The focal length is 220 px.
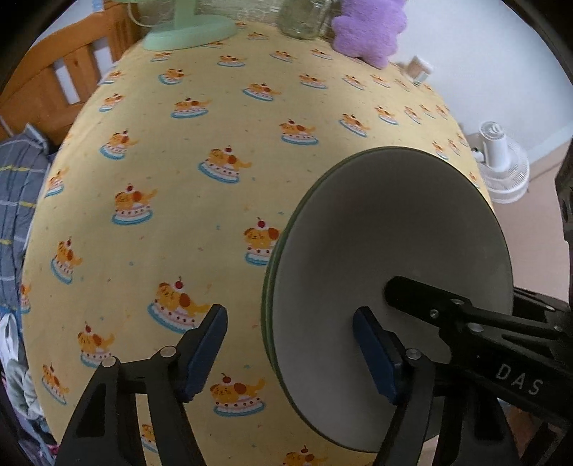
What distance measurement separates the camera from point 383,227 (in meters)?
0.104

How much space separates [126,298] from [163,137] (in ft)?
0.469

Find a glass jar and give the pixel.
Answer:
(304,18)

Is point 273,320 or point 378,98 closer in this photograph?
point 273,320

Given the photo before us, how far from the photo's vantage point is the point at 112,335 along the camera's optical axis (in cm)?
11.3

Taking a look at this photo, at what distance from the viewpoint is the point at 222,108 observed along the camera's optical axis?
0.183m

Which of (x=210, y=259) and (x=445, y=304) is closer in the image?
(x=445, y=304)

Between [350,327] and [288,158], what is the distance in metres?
0.149

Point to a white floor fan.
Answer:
(501, 168)

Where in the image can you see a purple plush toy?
[369, 28]

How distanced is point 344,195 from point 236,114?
17.1 centimetres

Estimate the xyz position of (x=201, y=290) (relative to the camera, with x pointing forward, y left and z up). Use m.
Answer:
(0.141, 0.060, -0.028)

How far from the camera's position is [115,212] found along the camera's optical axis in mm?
134

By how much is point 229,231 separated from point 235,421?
14.4cm

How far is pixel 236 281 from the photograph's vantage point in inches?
5.89

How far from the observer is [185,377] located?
5.9 centimetres

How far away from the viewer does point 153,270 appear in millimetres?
135

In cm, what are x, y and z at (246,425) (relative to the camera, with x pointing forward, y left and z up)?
(12.3, 3.1, -13.0)

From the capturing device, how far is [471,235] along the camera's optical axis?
0.094 metres

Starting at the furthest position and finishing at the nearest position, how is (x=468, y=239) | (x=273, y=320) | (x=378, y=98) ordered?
(x=378, y=98) > (x=468, y=239) > (x=273, y=320)
